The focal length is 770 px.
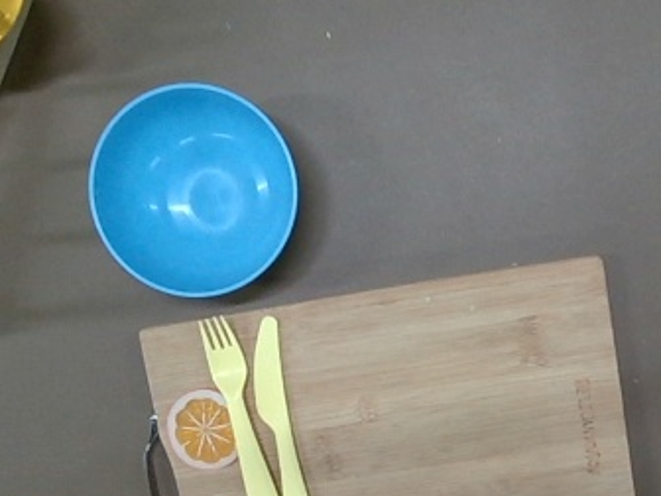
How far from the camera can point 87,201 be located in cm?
57.9

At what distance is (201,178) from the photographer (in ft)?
1.802

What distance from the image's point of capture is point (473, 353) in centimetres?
51.6

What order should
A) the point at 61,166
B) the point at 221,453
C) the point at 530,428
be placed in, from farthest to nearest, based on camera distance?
the point at 61,166, the point at 221,453, the point at 530,428

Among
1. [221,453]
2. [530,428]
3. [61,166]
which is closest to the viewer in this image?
[530,428]

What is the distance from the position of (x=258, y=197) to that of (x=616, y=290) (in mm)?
256

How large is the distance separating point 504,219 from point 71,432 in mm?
351

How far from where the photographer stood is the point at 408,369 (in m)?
0.523

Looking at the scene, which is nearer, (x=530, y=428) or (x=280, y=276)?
(x=530, y=428)

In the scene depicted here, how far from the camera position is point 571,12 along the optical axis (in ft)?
1.716

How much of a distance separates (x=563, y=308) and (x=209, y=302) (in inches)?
9.84

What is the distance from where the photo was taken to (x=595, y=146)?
519mm

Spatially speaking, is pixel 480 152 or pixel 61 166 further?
pixel 61 166

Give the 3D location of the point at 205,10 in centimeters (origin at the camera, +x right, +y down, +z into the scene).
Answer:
(-8.3, -16.1, 56.6)

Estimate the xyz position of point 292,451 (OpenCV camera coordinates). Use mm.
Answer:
(-27, 144, 535)

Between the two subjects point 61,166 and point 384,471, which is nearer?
point 384,471

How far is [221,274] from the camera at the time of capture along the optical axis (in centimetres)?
52.7

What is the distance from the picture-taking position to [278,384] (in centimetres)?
53.6

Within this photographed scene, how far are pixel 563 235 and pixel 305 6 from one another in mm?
237

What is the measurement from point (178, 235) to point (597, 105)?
0.988 feet

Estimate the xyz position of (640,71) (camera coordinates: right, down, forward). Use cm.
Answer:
(21.2, -12.1, 51.4)

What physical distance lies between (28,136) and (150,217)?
11.5 centimetres

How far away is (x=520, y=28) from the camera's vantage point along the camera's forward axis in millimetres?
529
